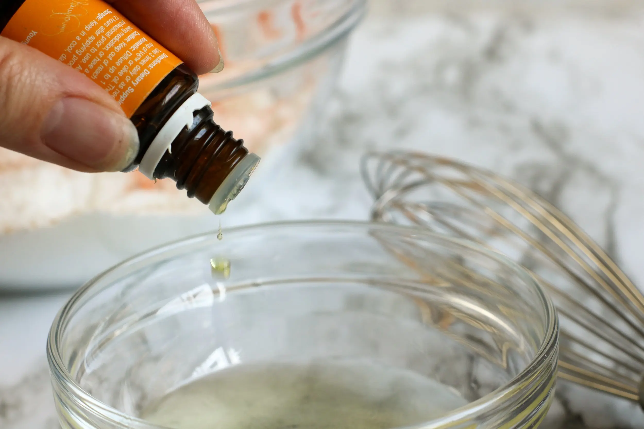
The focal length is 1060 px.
What's the depth to the bottle neck? Tell me briefly.
191 millimetres or so.
In three-dimensional space, how far apart are the spot at pixel <89, 20> and the bottle neck seen at <207, 161>? Tell me briefly.
32 millimetres
How far is it from the spot at pixel <206, 53> over to the spot at pixel <205, 175>? Tell me briefly.
I'd say 39 millimetres.
